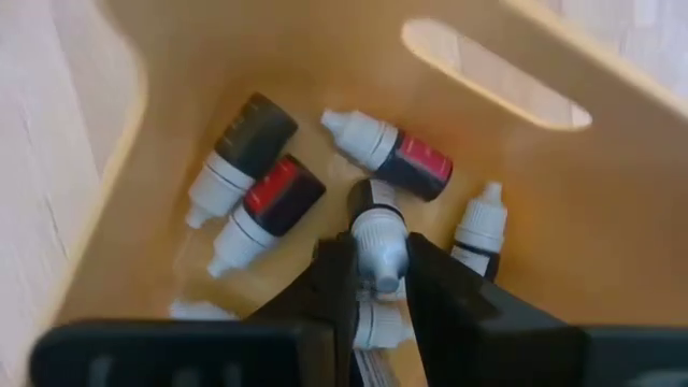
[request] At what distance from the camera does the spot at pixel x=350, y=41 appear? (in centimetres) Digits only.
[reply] 9.0
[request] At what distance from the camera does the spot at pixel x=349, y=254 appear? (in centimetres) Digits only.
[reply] 8.6
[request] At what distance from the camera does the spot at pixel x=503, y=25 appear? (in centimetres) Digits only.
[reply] 6.7
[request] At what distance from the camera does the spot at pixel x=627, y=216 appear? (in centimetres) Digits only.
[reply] 9.4
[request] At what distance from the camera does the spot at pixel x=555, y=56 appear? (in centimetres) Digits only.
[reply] 6.8
